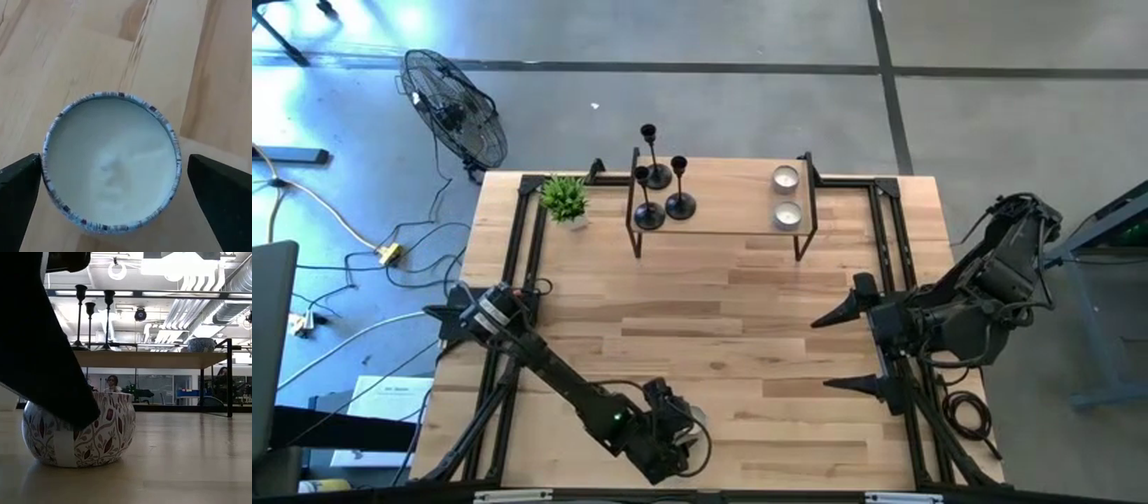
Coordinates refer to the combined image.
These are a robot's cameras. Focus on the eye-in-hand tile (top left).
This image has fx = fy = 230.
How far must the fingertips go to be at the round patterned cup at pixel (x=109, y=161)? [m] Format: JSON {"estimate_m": 0.006}
